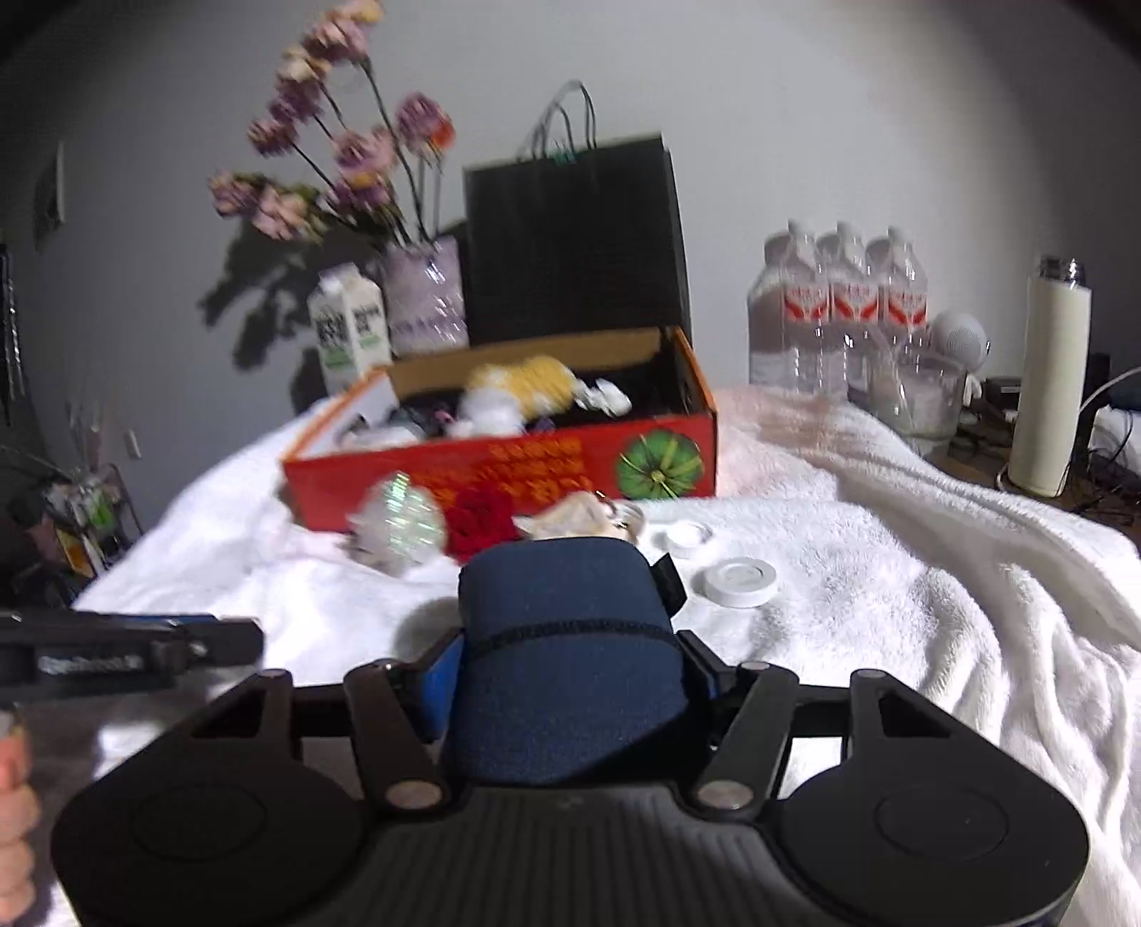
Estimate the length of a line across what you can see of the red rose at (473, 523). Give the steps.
True size: about 4.3 cm
Endpoints: (447, 529), (511, 516)
Size in pixels = sqrt((511 - 447)^2 + (529 - 516)^2) = 65 px
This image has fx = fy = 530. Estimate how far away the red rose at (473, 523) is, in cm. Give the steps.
Depth = focal length * true size / size in pixels = 530 * 4.3 / 65 = 35.1 cm
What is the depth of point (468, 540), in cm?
33.9
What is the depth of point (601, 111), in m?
0.53
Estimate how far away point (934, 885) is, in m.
0.03
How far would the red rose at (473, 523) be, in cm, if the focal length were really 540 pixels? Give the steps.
Depth = focal length * true size / size in pixels = 540 * 4.3 / 65 = 35.7 cm
